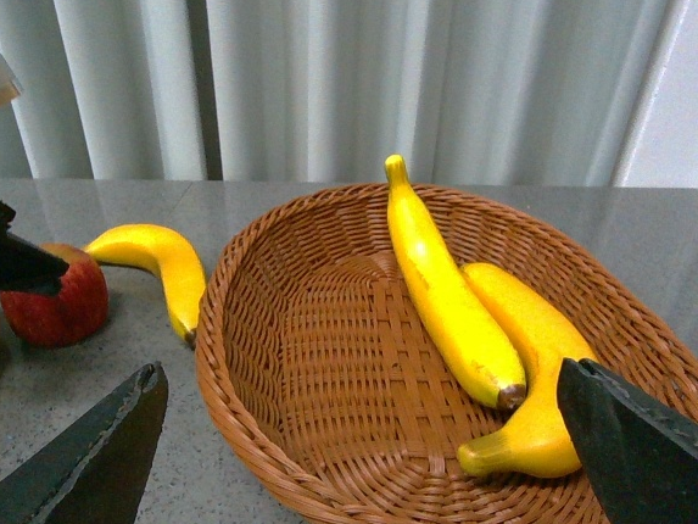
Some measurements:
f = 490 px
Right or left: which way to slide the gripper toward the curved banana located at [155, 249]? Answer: Left.
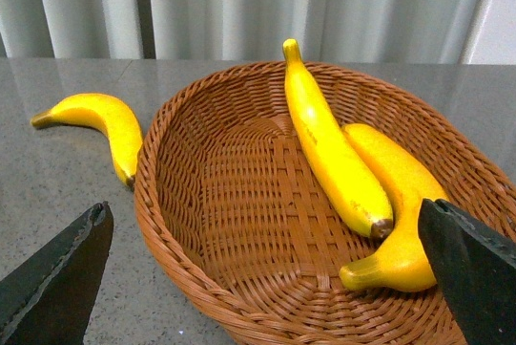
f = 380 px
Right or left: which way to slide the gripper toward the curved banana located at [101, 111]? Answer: Left.
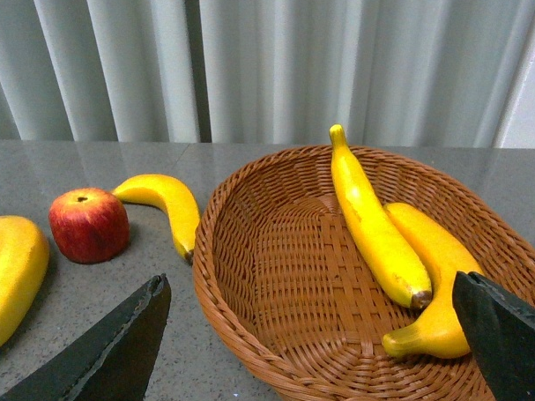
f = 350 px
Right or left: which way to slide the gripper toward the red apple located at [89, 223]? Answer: Left.
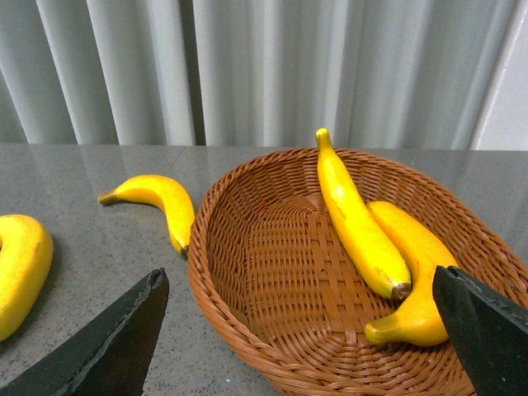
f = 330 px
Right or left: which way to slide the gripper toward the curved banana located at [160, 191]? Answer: Left.
